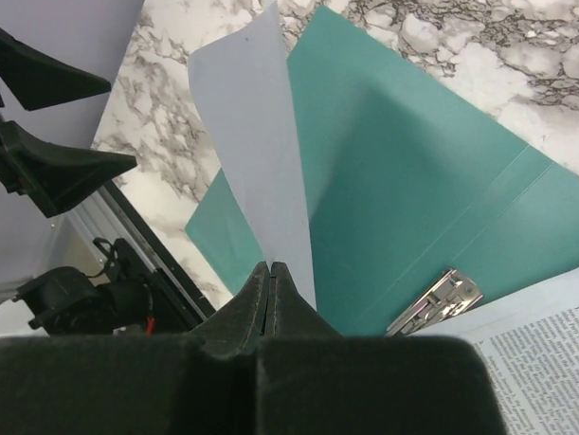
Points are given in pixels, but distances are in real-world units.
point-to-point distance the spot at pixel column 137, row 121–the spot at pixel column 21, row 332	0.305 m.
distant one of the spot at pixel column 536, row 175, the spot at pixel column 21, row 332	The spot at pixel column 21, row 332.
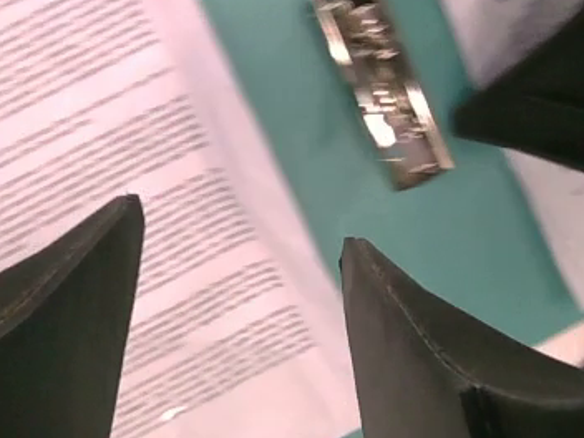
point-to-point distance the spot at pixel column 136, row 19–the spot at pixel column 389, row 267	0.184 m.
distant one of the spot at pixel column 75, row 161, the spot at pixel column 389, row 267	The spot at pixel column 75, row 161.
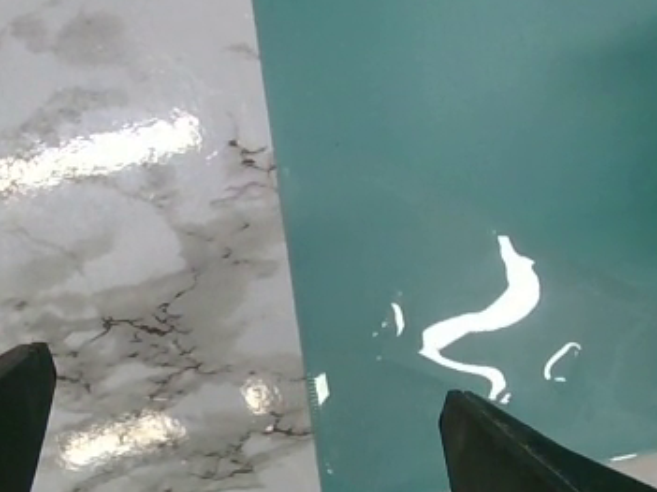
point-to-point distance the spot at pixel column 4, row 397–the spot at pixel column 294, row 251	0.201 m.
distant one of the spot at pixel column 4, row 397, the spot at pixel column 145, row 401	The spot at pixel column 145, row 401.
